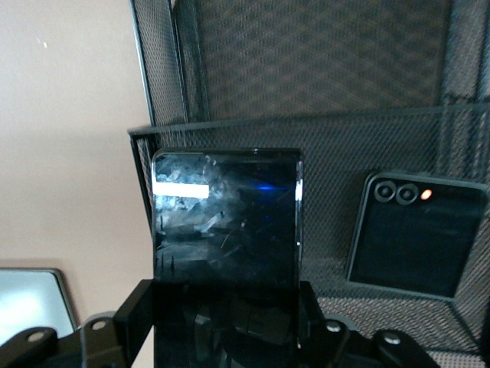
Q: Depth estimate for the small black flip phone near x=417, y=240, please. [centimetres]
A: 19
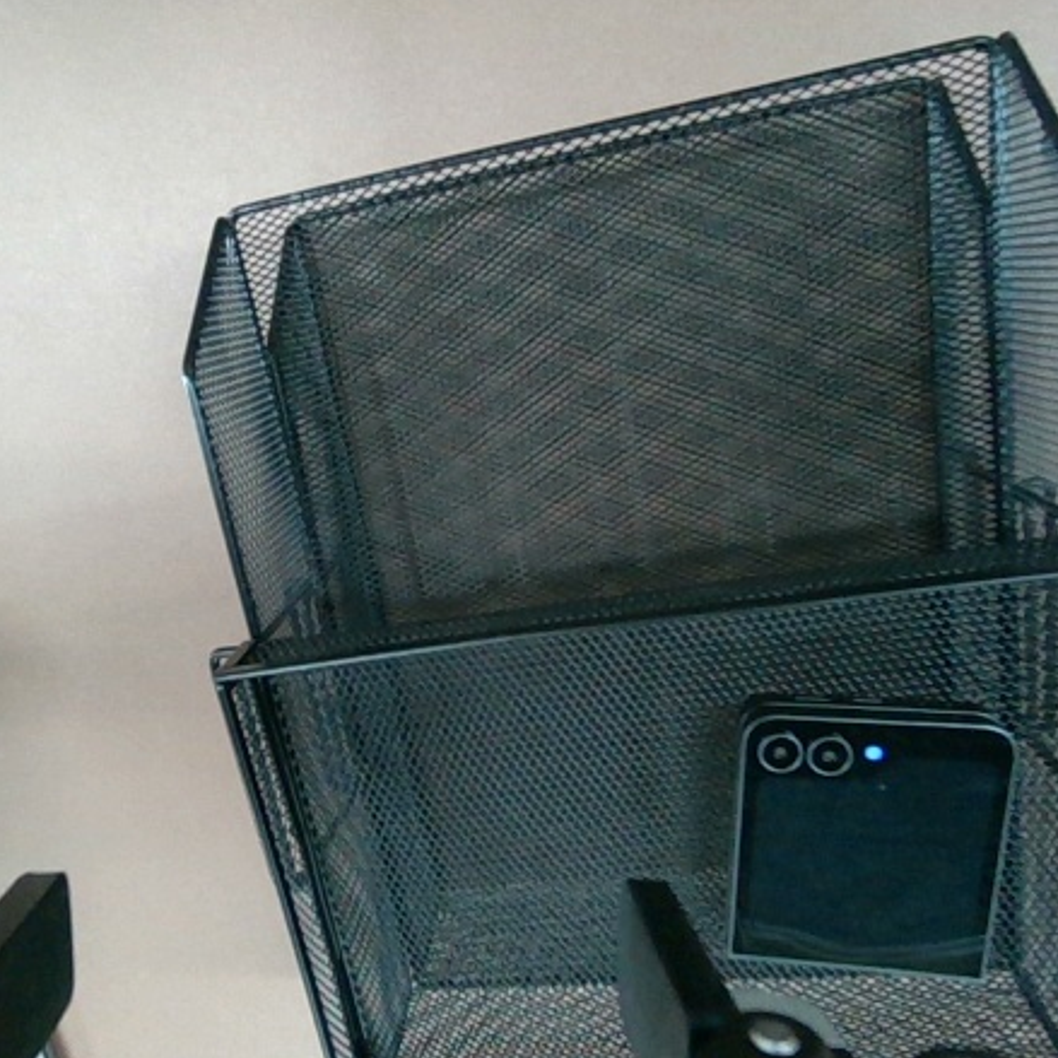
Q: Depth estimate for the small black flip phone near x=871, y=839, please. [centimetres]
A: 26
